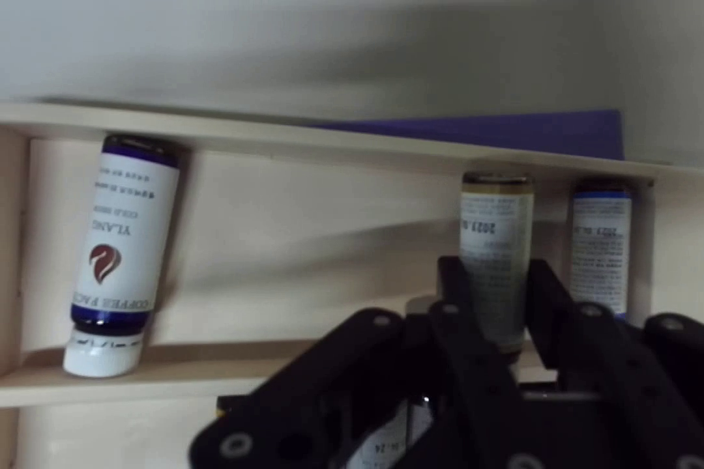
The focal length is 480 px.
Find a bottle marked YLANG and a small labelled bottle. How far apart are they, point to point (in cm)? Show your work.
Bottle marked YLANG: pixel (122, 228), depth: about 15.6 cm
Small labelled bottle: pixel (497, 225), depth: about 15.2 cm
Difference in the image plane: about 12.2 cm
Depth difference = 15.6 - 15.2 = 0.4 cm
Distance = sqrt(difference in the image plane^2 + depth difference^2) = sqrt(12.2^2 + 0.4^2) = 12.2 cm
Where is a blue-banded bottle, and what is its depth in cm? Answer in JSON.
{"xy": [600, 253], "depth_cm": 19.6}
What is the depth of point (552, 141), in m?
0.227
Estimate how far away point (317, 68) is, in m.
0.196
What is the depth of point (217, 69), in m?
0.185
